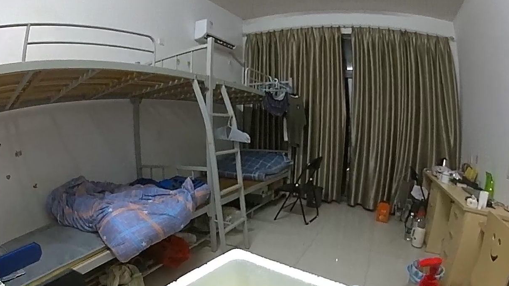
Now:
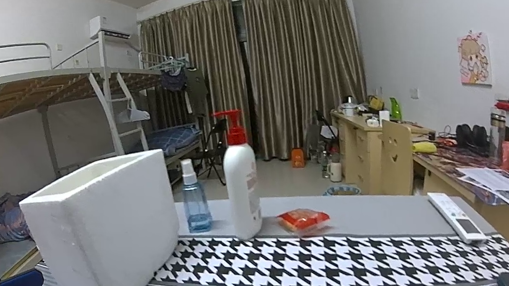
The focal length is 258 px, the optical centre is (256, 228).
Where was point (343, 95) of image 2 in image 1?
[438, 156]
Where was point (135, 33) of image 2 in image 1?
[240, 45]
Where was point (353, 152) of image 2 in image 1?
[443, 224]
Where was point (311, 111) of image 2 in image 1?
[404, 165]
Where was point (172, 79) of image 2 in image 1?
[275, 103]
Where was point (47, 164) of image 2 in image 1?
[130, 157]
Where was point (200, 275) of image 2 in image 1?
out of view
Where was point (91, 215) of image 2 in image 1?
out of view
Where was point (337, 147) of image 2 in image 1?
[424, 211]
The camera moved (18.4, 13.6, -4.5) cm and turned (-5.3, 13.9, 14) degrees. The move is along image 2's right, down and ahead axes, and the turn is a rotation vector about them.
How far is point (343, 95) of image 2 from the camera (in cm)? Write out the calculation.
In image 1: (438, 156)
Lens distortion: too large to triangulate
Estimated depth ≈ 318.7 cm
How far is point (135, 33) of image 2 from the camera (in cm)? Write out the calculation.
In image 1: (240, 45)
Lens distortion: too large to triangulate
Estimated depth ≈ 294.9 cm
